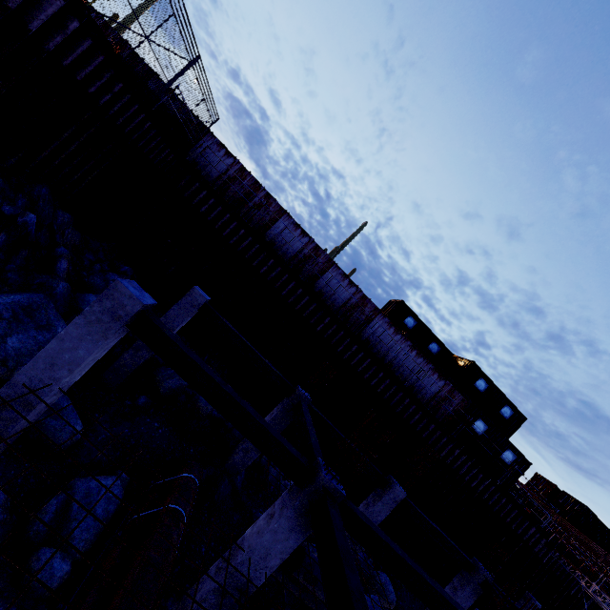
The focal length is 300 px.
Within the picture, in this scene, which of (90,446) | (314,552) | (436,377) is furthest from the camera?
(436,377)

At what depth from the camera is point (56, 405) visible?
7.34 m

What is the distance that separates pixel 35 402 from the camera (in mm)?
5047

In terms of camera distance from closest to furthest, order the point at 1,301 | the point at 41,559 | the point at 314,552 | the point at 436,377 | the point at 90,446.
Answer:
the point at 41,559 < the point at 1,301 < the point at 90,446 < the point at 314,552 < the point at 436,377

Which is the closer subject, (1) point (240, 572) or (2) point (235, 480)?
(1) point (240, 572)

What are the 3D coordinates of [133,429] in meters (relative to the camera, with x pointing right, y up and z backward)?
(-5.25, -3.82, -9.36)

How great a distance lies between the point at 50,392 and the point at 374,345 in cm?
1556

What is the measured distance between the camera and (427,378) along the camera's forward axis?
1861 centimetres

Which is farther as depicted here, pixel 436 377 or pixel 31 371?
pixel 436 377

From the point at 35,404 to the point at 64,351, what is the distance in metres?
0.99

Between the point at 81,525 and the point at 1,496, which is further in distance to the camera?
the point at 81,525

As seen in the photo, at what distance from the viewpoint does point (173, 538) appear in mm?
6641

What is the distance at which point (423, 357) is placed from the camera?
1853 centimetres

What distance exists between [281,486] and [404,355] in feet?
32.6

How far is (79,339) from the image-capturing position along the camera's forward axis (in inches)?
200

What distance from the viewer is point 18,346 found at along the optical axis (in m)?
7.44

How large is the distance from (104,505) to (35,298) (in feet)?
18.2

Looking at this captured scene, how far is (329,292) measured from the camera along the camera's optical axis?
17.8 meters

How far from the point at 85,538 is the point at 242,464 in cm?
492

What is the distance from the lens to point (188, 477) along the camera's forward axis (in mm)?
8531

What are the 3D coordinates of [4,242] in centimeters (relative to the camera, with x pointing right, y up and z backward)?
(-807, 168, -819)

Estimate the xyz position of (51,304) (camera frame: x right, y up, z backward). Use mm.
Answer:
(-7150, 13, -8617)

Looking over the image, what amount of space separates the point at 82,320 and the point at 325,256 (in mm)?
13853
